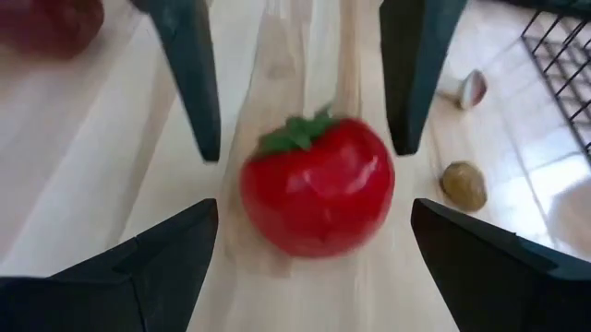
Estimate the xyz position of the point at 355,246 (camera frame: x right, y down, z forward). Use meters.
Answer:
(0.026, 0.034, 0.126)

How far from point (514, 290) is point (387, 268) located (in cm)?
10.5

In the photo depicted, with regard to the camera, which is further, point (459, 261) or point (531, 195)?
point (531, 195)

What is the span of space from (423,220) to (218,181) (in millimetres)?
115

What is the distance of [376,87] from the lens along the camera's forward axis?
0.239 m

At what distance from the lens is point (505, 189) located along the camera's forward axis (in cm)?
20.8

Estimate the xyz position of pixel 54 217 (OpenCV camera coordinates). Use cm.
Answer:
(-12.0, 2.7, 15.0)

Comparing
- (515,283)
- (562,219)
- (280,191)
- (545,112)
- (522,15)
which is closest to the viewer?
(515,283)

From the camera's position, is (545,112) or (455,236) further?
(545,112)

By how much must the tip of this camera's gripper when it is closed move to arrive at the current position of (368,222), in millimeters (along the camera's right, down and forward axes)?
(19, 5, 11)

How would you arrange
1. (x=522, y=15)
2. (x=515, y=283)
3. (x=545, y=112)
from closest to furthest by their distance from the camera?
1. (x=515, y=283)
2. (x=545, y=112)
3. (x=522, y=15)

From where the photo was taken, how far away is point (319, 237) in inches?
4.54

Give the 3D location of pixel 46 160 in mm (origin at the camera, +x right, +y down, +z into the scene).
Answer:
(-136, -2, 164)

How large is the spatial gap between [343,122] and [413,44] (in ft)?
0.127

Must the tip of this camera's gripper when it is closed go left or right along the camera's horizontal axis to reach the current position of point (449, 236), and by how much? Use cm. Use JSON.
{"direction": "right", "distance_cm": 3.4}

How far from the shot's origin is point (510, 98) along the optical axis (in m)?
0.261

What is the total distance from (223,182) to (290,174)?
76mm

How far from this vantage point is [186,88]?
0.092 metres

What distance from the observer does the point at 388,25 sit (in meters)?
0.123

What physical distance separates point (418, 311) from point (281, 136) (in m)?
0.119

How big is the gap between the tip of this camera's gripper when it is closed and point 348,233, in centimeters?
1.5

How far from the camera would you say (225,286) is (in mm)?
147

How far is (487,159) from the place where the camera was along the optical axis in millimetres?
219

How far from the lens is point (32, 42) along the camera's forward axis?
17.6 centimetres

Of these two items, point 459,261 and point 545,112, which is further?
point 545,112

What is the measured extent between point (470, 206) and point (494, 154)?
6.4 cm

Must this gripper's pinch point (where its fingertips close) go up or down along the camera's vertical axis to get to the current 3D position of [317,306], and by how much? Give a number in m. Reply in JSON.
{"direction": "down", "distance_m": 0.052}
